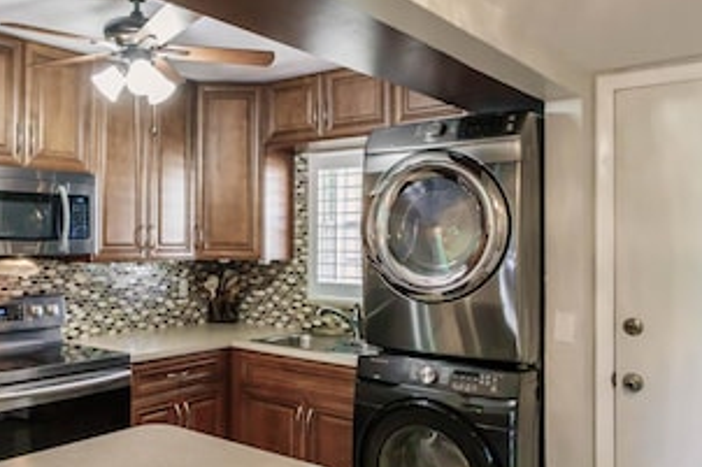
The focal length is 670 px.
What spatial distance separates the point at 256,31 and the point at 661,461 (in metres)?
2.20

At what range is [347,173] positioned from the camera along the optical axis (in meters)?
4.03

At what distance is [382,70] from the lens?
2130mm

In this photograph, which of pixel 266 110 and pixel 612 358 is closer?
pixel 612 358

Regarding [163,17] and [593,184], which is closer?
[163,17]

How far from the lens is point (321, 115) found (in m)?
3.52

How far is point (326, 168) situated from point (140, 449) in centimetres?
284

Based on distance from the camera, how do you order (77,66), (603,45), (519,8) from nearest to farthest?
(519,8) < (603,45) < (77,66)

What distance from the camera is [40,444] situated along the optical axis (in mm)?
2485

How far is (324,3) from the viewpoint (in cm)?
150

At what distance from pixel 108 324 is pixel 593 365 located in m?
2.34

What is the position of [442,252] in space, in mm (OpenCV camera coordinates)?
(334, 76, 2747)

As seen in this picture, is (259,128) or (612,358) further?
(259,128)

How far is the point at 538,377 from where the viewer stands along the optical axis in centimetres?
272

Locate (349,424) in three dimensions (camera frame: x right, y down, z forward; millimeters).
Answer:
(-28, 889, 3141)

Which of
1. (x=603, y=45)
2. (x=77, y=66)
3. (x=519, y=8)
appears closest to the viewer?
(x=519, y=8)

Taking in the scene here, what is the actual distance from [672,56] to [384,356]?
1514mm

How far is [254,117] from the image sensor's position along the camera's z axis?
3.71 meters

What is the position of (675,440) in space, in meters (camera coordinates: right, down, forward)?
(1.15, 0.76, 2.71)

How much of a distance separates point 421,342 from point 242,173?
5.04 feet

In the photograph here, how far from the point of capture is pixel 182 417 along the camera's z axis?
319 centimetres

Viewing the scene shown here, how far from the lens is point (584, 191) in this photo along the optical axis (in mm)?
2768

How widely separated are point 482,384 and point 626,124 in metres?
1.14
